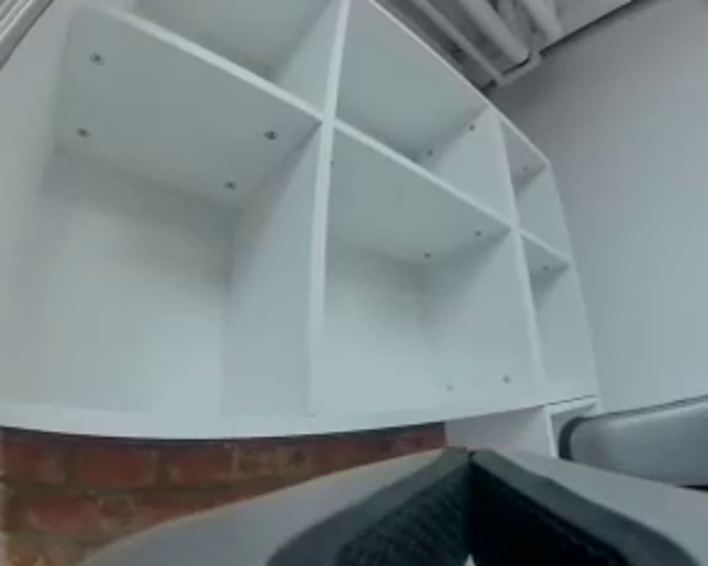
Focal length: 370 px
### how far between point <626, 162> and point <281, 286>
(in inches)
Looks like 47.2 inches.

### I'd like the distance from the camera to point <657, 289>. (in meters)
0.833 meters from the camera.

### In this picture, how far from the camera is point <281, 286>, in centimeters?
39.9 centimeters, roughly.

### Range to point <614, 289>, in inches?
It's about 37.3 inches away.

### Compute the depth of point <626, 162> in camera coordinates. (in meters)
Roughly 0.972 meters from the viewpoint.

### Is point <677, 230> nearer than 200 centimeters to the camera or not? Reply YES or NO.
YES

